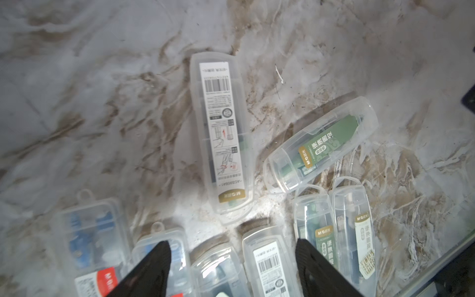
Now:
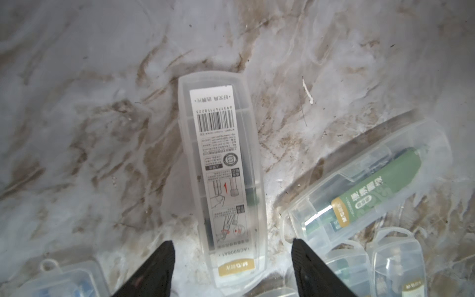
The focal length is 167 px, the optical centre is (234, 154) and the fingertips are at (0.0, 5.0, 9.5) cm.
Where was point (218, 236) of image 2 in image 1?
[219, 170]
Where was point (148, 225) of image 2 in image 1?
[162, 169]
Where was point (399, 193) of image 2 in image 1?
[345, 146]
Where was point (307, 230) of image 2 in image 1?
[283, 173]
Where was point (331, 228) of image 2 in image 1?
[301, 173]
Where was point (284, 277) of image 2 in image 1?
[268, 217]
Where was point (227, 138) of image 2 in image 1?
[225, 97]
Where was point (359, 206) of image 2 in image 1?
[318, 152]
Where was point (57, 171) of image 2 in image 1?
[94, 122]
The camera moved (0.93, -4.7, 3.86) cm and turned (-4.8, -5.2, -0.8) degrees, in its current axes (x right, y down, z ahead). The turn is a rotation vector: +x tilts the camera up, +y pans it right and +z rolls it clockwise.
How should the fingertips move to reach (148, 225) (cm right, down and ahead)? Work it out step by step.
In image 1: (162, 169)
Lens distortion: small
Corrected for the turn = (162, 169) rotated by (4.8, 5.2, 0.8) degrees = (179, 154)
Parallax in y = 154 - 225 = -71 px
Pixels from centre = 154 - 154 = 0 px
Depth = (focal length * move down - pixels from centre * move ahead) / parallax = (167 * (-4.7) - 0 * 3.86) / (-71) = (-784.9 - 0) / (-71) = -784.9 / (-71) = 11.1 cm
Right of the camera ~ -5.8 cm
Down from the camera ~ 4.4 cm
From the fingertips = (right, down, depth) - fingertips = (-5.8, 4.4, 11.1) - (0.0, 5.0, 9.5) = (-5.8, -0.6, 1.6) cm
Between the fingers? no
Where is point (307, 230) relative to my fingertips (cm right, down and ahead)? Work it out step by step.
In image 1: (283, 173)
Lens distortion: small
Corrected for the turn = (283, 173) rotated by (4.8, 5.2, 0.8) degrees = (299, 160)
Parallax in y = 160 - 230 = -70 px
Pixels from centre = 160 - 154 = 6 px
Depth = (focal length * move down - pixels from centre * move ahead) / parallax = (167 * (-4.7) - 6 * 3.86) / (-70) = (-784.9 - 23.16) / (-70) = -808.06 / (-70) = 11.5 cm
Right of the camera ~ 5.0 cm
Down from the camera ~ 4.9 cm
From the fingertips = (right, down, depth) - fingertips = (5.0, 4.9, 11.5) - (0.0, 5.0, 9.5) = (5.0, -0.1, 2.0) cm
Between the fingers? no
